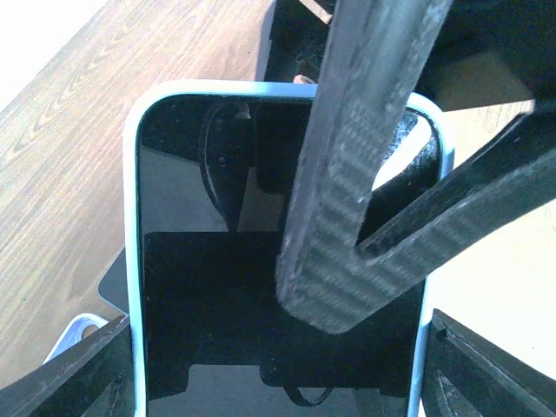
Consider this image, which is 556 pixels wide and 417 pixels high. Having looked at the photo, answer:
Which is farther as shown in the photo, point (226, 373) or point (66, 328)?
point (66, 328)

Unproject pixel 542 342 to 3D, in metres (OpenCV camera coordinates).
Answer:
(0.193, 0.095, 0.245)

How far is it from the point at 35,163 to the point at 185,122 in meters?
0.371

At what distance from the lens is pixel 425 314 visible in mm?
81

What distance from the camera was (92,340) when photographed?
72mm

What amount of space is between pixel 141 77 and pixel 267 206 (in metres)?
0.386

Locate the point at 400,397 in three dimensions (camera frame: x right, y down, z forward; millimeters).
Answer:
(30, 45, 81)

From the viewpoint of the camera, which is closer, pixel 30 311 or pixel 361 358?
pixel 361 358

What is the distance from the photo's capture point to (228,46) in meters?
0.402

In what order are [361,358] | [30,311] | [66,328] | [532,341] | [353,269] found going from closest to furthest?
[353,269], [361,358], [532,341], [66,328], [30,311]

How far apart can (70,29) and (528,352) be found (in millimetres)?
607

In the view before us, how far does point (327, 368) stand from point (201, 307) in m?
0.035

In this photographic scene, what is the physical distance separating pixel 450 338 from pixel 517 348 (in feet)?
0.762

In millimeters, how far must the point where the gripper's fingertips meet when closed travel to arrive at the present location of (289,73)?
79

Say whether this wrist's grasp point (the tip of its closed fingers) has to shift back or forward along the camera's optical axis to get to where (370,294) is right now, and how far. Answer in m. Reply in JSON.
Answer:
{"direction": "back", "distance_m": 0.036}

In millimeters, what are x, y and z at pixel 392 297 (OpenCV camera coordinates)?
(21, 15, 60)

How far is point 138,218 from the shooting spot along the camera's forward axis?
0.254 ft

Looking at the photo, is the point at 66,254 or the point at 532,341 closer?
the point at 532,341

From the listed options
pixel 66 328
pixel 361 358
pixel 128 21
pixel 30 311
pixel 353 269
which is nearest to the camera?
pixel 353 269

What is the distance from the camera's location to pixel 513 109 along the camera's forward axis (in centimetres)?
32.9

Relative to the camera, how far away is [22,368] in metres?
0.273

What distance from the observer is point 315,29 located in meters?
0.110

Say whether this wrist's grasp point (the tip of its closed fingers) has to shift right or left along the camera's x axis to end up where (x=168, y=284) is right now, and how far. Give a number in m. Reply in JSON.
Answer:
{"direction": "left", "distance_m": 0.026}

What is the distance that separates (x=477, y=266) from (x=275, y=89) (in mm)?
266

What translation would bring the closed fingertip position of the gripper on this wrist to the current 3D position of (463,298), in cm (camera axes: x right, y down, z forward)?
(14.4, 3.3, 16.8)

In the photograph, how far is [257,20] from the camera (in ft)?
1.361

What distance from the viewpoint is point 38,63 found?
425 mm
